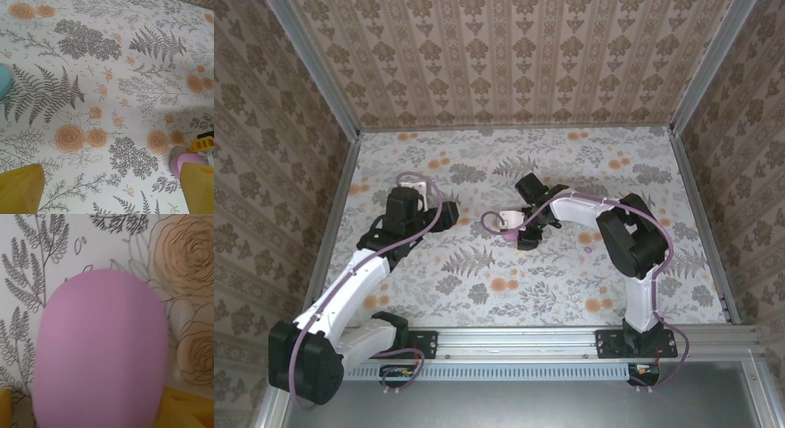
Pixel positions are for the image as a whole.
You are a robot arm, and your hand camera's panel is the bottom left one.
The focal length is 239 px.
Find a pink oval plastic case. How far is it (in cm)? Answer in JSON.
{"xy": [99, 363], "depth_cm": 6.8}
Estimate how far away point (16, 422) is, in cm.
9.5
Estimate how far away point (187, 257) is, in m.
0.096
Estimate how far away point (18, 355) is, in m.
0.094
